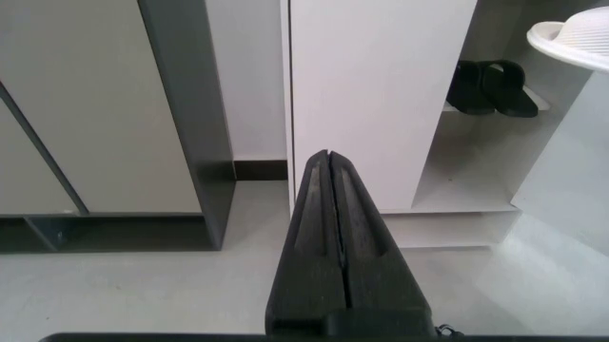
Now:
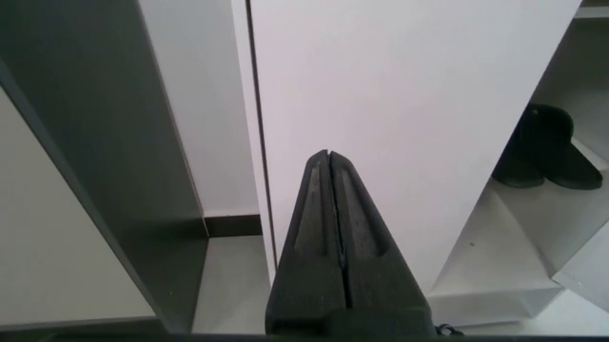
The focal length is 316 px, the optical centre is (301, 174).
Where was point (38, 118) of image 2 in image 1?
[157, 36]
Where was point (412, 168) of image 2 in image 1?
[392, 85]
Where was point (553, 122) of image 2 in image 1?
[511, 74]
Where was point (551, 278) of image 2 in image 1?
[510, 203]
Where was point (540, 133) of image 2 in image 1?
[498, 81]
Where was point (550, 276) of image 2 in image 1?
[509, 201]
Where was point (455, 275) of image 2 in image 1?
[434, 199]
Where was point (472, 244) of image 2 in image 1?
[450, 179]
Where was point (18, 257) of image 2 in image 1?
[120, 148]
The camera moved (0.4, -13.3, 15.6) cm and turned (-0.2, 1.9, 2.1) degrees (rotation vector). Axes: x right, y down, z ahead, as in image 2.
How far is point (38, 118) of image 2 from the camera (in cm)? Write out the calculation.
In image 1: (157, 36)
Lens distortion: small
With the camera's turn undone = (157, 36) rotated by (0.2, -1.9, -2.1) degrees = (139, 38)
Shift in x = 139 - 38 = 101 px
Pixels from centre = 139 - 301 = -162 px
Depth = (focal length * move right - pixels from centre * move ahead) / shift = (316 * 0.4 - (-162) * 15.6) / 101 = (126.4 - (-2527.2)) / 101 = 2653.6 / 101 = 26.3 cm
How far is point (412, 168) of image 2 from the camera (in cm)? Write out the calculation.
In image 1: (392, 85)
Lens distortion: small
With the camera's turn undone = (392, 85) rotated by (0.2, -1.9, -2.1) degrees = (378, 82)
Shift in y = 82 - 168 = -86 px
Pixels from centre = 82 - 174 = -92 px
Depth = (focal length * move down - pixels from centre * move ahead) / shift = (316 * (-13.3) - (-92) * 15.6) / (-86) = (-4202.8 - (-1435.2)) / (-86) = -2767.6 / (-86) = 32.2 cm
